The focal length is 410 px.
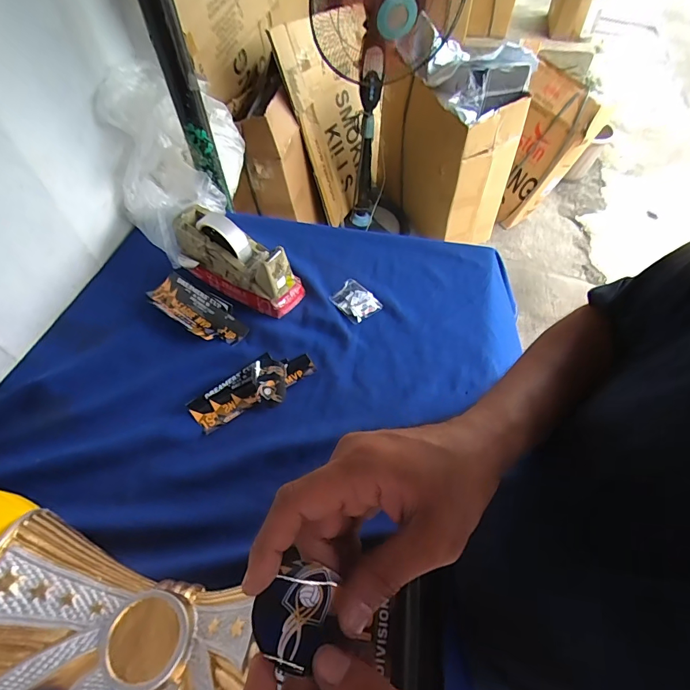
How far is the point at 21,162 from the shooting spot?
0.568 metres

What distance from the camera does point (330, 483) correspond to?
21.8 cm

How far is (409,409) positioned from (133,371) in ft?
1.342

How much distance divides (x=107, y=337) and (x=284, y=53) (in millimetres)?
1346

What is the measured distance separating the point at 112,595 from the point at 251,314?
1.373 feet

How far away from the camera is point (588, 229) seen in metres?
2.288

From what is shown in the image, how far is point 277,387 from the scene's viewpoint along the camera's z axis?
1.922 feet

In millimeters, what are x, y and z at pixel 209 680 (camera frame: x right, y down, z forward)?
(-100, 249, 304)

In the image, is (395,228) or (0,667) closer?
(0,667)

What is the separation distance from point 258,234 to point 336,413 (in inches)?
15.67

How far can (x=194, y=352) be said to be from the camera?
2.034 ft

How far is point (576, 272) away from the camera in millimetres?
2151

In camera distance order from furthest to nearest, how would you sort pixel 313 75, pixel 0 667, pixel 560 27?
1. pixel 560 27
2. pixel 313 75
3. pixel 0 667

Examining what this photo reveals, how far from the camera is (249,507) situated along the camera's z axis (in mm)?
498

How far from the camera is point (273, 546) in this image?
0.210 m

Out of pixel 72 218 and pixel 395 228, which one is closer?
pixel 72 218

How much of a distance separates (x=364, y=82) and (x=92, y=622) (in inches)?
57.37

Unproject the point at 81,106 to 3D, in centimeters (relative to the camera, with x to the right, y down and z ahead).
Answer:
(-41.8, -37.9, 64.8)

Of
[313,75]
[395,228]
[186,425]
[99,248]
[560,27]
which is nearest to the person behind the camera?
[186,425]

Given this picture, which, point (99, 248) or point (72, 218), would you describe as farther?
point (99, 248)

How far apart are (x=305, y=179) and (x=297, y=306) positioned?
1.028 metres

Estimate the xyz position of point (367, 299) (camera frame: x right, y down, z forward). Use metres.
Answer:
(0.036, -0.074, 0.672)

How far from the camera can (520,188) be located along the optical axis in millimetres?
1964
